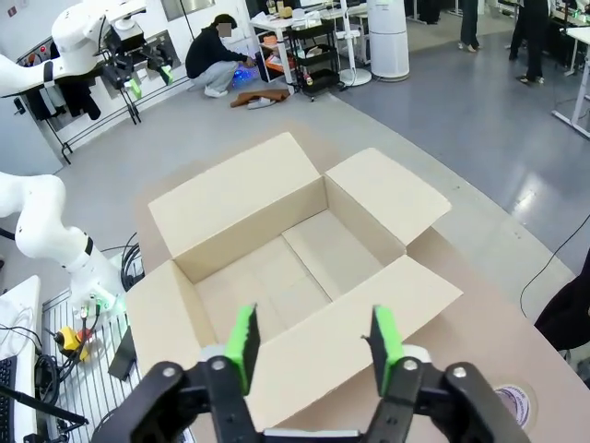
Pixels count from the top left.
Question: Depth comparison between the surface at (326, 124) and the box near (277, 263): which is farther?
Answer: surface at (326, 124)

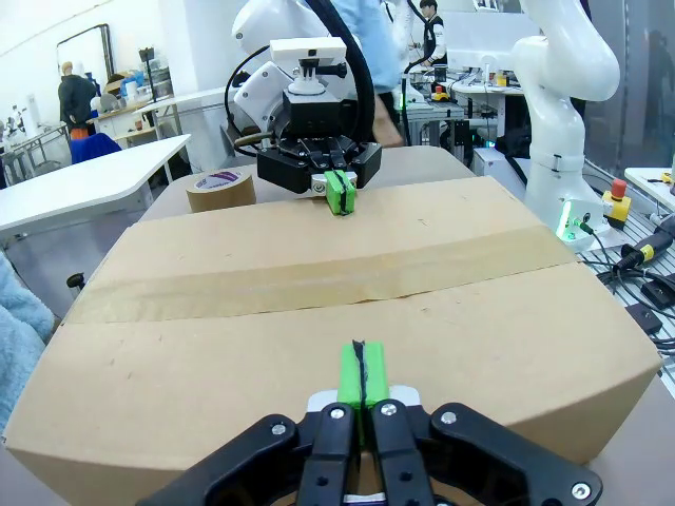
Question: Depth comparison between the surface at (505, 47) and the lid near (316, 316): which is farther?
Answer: surface at (505, 47)

